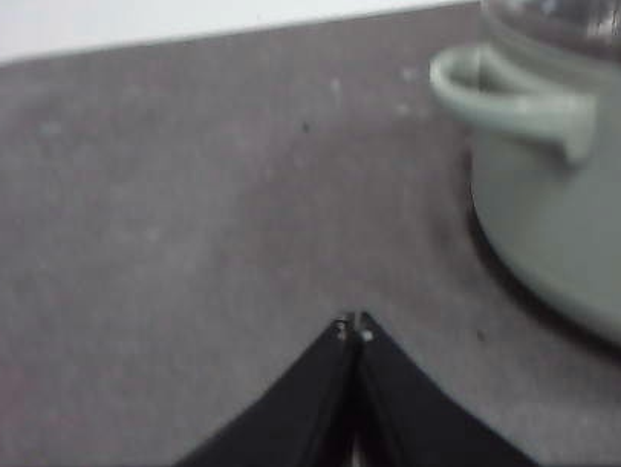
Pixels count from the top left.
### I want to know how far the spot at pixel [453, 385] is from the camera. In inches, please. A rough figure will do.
11in.

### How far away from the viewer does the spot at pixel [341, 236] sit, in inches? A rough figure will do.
15in.

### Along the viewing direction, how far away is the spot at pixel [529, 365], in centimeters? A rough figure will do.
29cm.

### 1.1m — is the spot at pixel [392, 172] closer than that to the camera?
Yes.

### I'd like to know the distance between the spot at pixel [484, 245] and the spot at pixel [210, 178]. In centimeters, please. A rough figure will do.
20cm.

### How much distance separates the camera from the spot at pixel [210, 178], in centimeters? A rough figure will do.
47cm.

